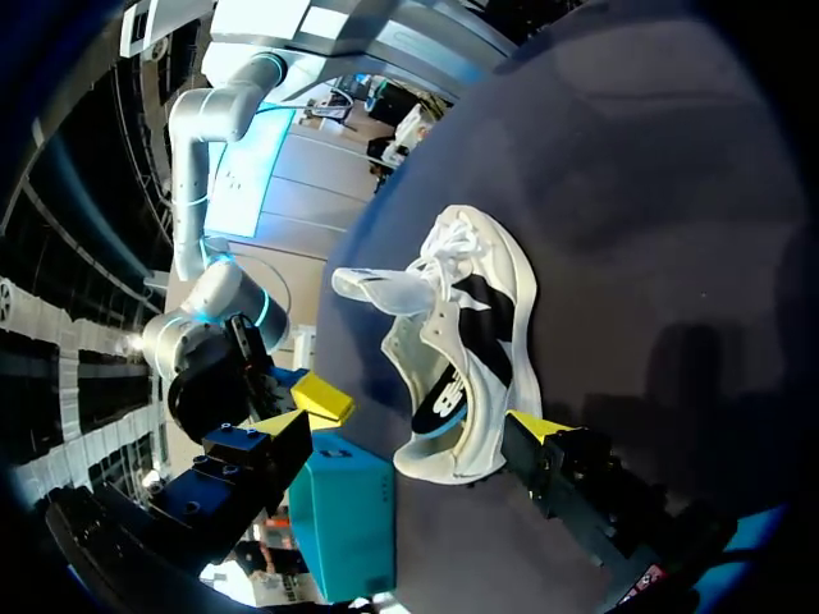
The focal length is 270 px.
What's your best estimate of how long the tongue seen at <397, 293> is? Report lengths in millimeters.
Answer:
80 millimeters
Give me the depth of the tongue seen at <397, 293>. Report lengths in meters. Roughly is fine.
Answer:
0.18 meters
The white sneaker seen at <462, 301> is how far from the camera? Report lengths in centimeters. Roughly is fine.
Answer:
21 centimeters
